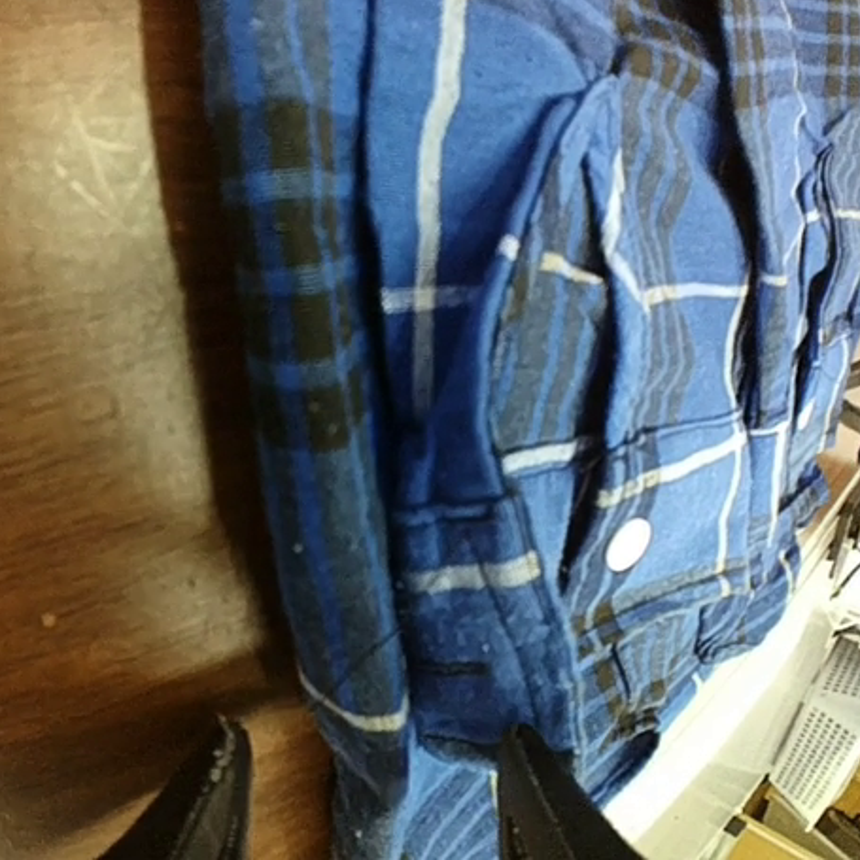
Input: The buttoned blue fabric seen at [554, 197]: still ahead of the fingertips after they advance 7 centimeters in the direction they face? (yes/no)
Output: no
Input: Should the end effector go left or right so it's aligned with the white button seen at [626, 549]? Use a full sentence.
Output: To center on the white button seen at [626, 549], the arm must translate right.
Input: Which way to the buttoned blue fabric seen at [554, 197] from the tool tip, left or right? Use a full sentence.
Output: Aligning the TCP with the buttoned blue fabric seen at [554, 197] requires a shift to the right.
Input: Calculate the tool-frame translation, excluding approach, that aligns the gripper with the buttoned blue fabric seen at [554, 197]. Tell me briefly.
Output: Go 2.6 centimeters right and 8.1 centimeters up.
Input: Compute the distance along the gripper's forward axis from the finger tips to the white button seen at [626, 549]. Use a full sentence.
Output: For the fingertips to be even with the white button seen at [626, 549], the arm must advance 4.0 centimeters.
